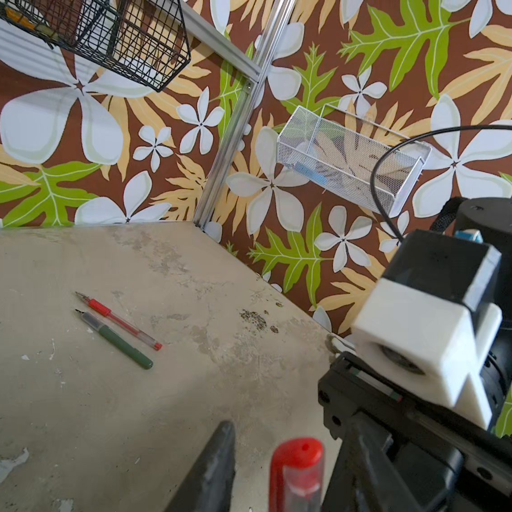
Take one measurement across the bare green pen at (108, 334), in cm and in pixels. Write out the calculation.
Physical size ≈ 12.5 cm
Opposite edges: (77, 309), (151, 367)
Apparent size = √((151 - 77)² + (367 - 309)²) = 94 px
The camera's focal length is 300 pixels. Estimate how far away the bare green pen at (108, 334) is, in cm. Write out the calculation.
Depth = focal length × physical size / apparent size = 300 × 12.5 / 94 = 39.9 cm
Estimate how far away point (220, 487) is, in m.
0.074
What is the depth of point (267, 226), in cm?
81.3
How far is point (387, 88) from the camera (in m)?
0.635
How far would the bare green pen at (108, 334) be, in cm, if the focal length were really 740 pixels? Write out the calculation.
Depth = focal length × physical size / apparent size = 740 × 12.5 / 94 = 98.4 cm
